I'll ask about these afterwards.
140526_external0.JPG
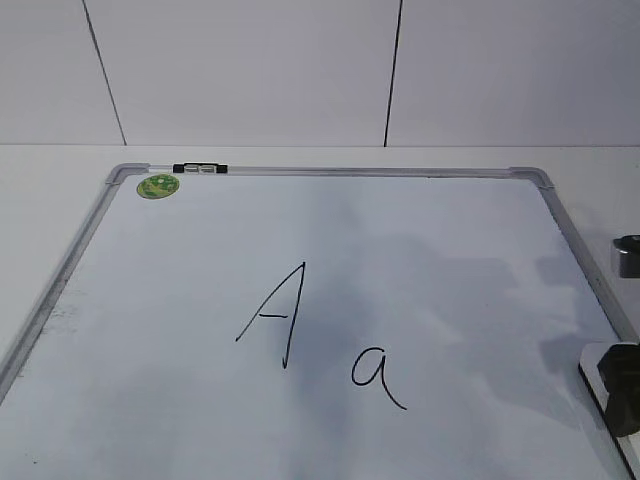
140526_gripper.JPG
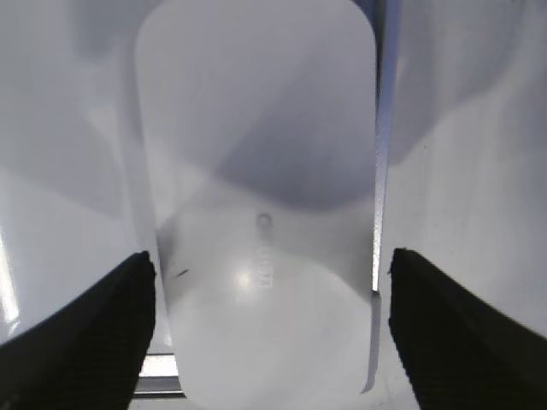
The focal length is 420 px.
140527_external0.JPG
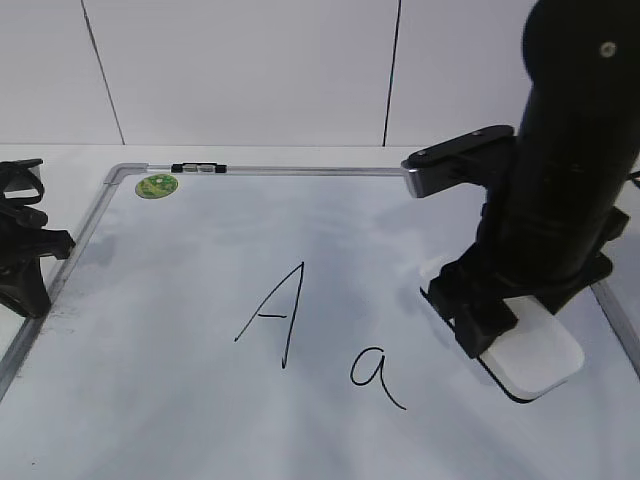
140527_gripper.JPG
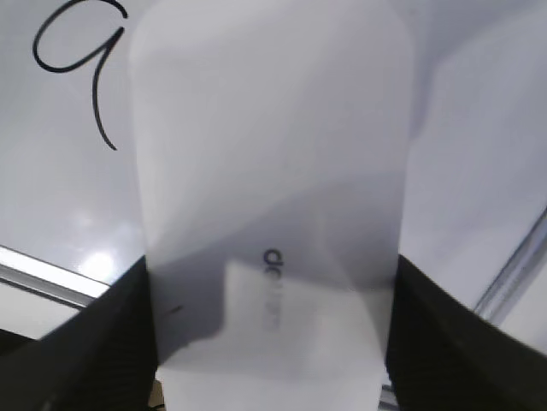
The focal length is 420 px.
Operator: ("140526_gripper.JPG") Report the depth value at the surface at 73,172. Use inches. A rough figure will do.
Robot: 6 in or so.
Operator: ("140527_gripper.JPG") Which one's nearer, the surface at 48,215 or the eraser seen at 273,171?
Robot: The eraser seen at 273,171 is nearer the lens.
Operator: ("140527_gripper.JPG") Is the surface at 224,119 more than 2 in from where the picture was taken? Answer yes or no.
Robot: Yes.
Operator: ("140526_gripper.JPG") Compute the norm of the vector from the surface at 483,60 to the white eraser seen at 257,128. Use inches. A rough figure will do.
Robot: It comes to 4 in.
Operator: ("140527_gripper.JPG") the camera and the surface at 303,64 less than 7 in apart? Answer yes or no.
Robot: Yes.
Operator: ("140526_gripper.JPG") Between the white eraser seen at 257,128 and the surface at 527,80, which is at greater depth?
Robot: The surface at 527,80 is the more distant one.
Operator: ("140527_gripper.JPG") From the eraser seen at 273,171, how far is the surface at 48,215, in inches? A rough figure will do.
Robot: Around 7 in, point to point.
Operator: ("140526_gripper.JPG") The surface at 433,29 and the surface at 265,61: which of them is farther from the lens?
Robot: the surface at 433,29
